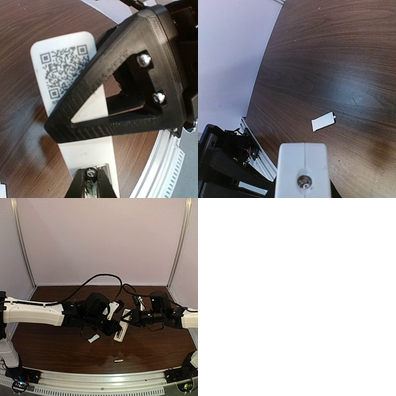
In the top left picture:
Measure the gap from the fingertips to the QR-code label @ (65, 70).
approximately 7 centimetres
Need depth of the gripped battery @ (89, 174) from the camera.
approximately 9 centimetres
